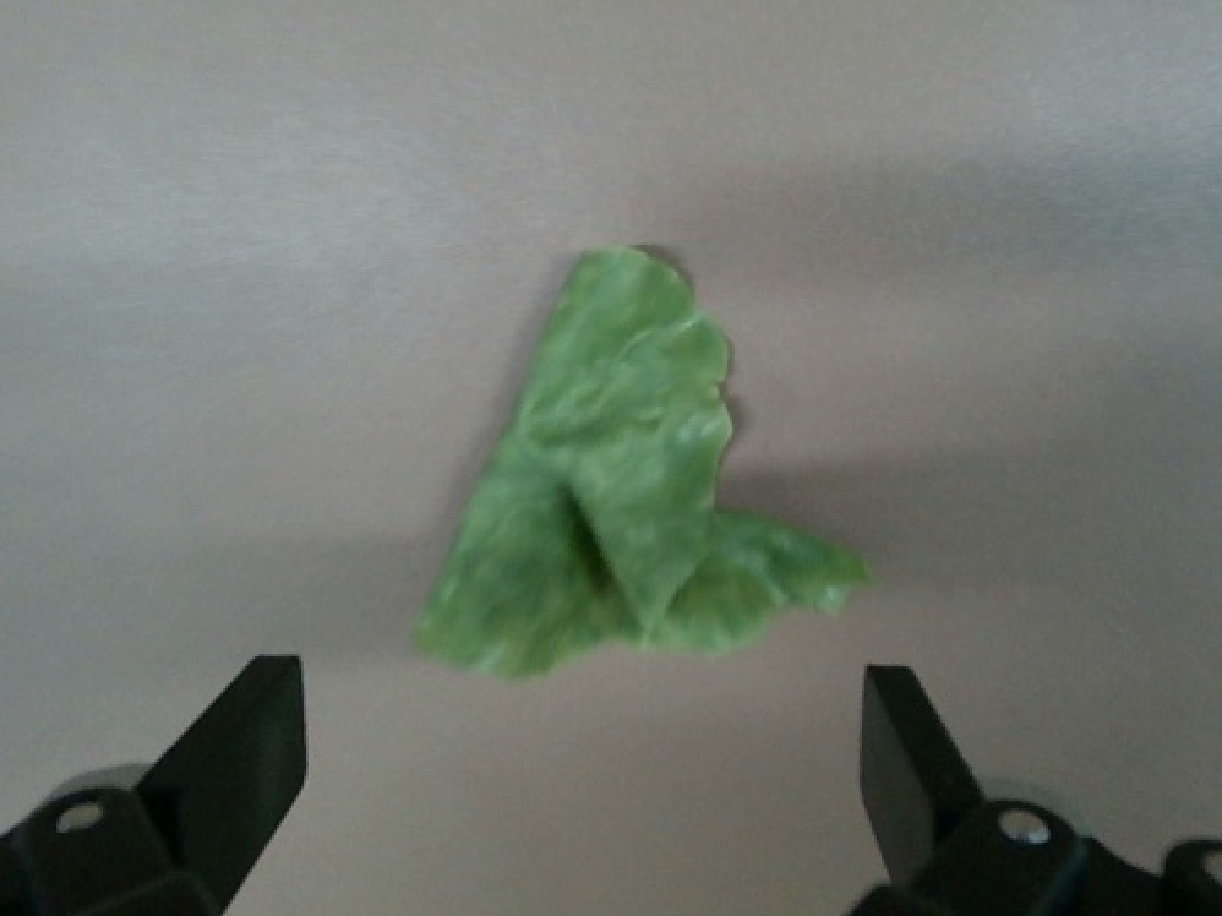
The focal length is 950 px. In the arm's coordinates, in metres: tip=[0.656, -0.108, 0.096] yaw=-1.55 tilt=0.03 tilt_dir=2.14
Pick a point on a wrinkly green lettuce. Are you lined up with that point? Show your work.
Wrinkly green lettuce: at (618, 488)
Where the gripper would land: (611, 570)
Error right in the picture ~ 0.002 m
Error up in the picture ~ 0.020 m
Picture right, in the arm's axes = (cos(yaw), sin(yaw)) = (cos(-1.55), sin(-1.55)) = (0.021, -1.000)
Picture up, in the arm's axes = (-sin(yaw), cos(yaw)) = (1.000, 0.021)
Move = error right * picture right + error up * picture up = 0.002 * (0.021, -1.000) + 0.020 * (1.000, 0.021) = (0.020, -0.002) m
Goal = tip + move = (0.656, -0.108) + (0.020, -0.002) = (0.676, -0.110) m
Distance to move = sqrt(0.020**2 + (-0.002)**2) = 0.02010 m
Lined up (within 0.02 m)? 0.02010 >= 0.02, so no
